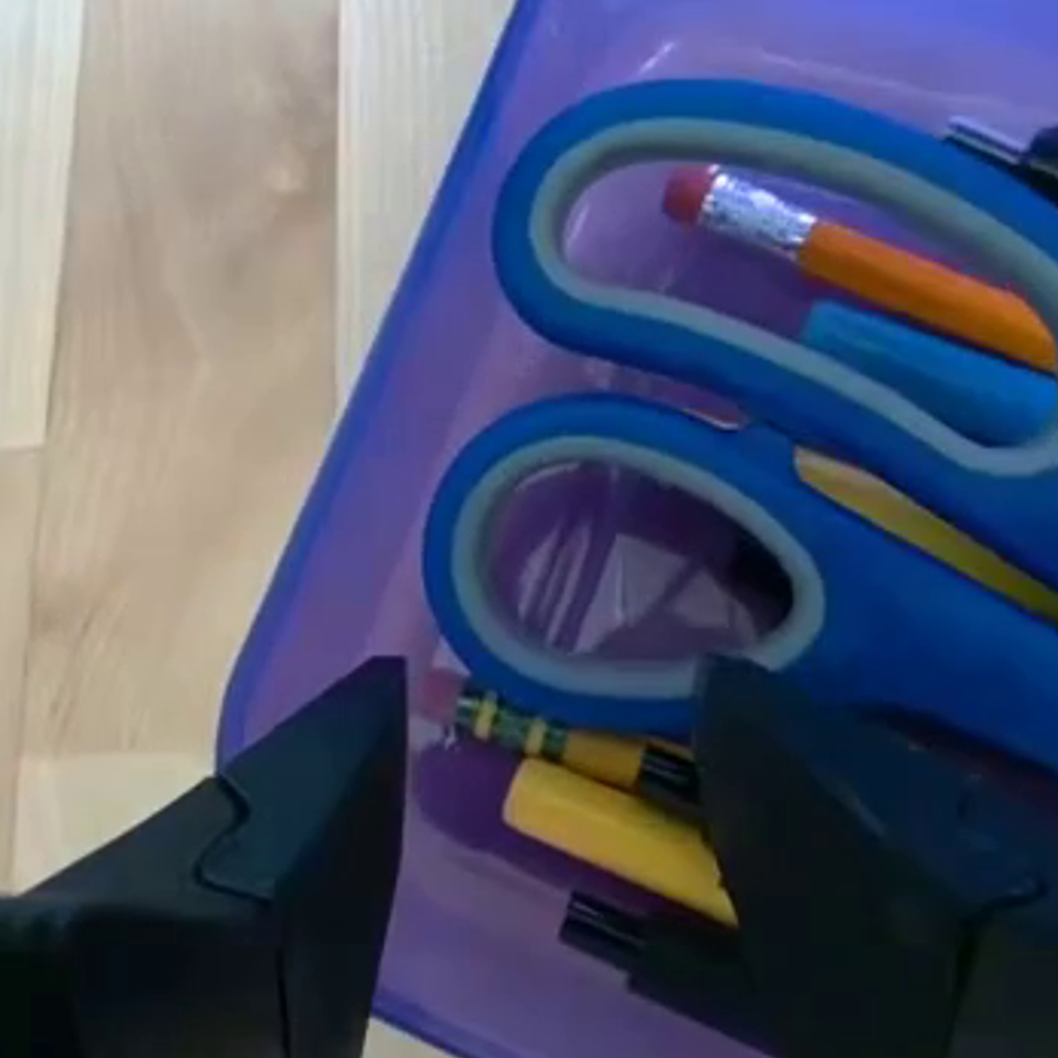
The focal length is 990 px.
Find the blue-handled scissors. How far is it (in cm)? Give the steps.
Position in the image: (897, 638)
Edges: (892, 705), (993, 172)
Apparent size = sqrt((993 - 892)**2 + (705 - 172)**2) = 542 px
Real size ~ 5.7 cm
Distance from the camera = focal length * real size / apparent size = 990 * 5.7 / 542 = 10.4 cm
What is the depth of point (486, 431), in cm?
11.7
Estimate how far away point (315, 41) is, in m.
0.165
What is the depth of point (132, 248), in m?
0.161
